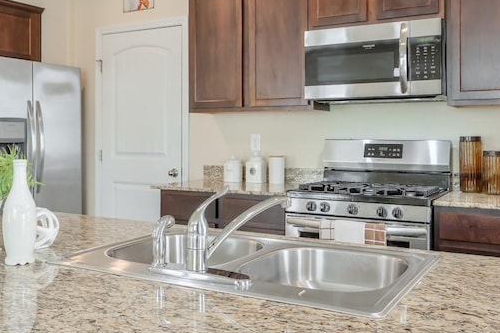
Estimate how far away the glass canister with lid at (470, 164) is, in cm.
311.7
